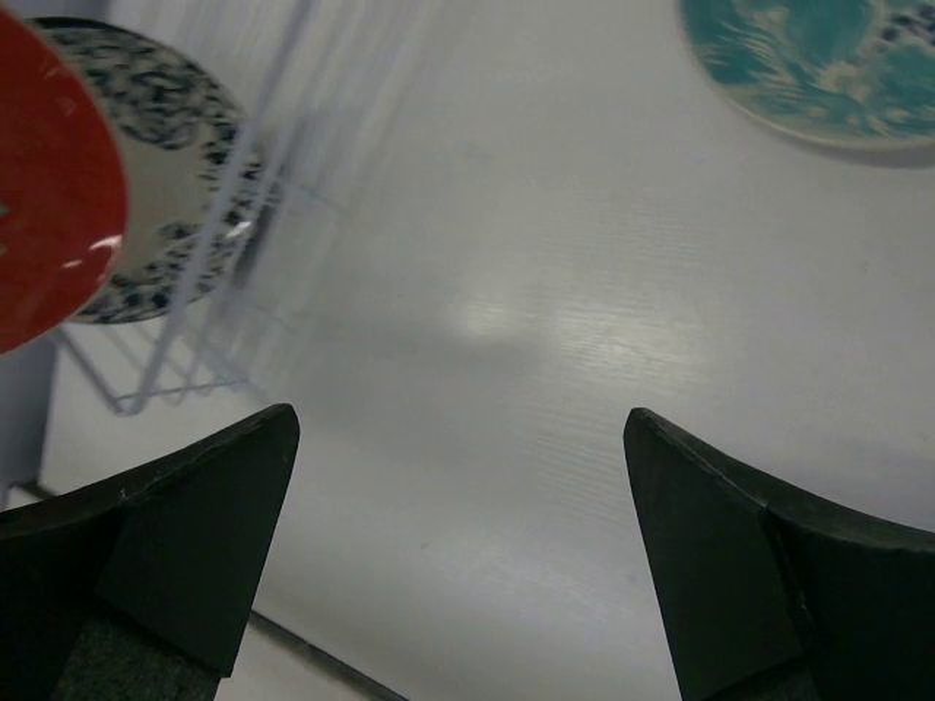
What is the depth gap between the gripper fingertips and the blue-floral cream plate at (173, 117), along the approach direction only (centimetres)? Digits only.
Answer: 31.4
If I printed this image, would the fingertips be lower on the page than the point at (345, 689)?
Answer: no
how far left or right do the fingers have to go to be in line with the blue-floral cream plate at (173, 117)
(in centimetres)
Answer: 22.2 to the left
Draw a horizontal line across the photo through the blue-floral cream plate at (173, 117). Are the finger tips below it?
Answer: yes
